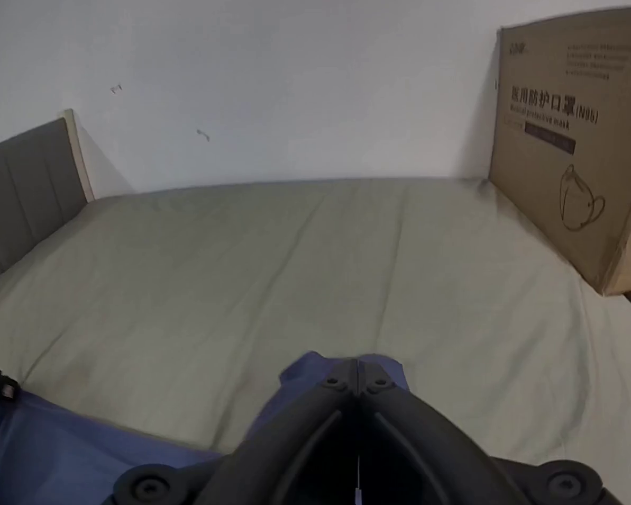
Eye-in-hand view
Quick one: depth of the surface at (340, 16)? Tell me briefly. Its depth is about 66.5 cm.
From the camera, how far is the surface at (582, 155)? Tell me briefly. 39.2 cm, roughly.
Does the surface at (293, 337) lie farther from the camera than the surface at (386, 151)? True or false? false
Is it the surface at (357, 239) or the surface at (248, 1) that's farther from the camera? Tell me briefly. The surface at (248, 1) is the more distant one.
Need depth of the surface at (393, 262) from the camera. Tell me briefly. Estimated at 49.6 cm.
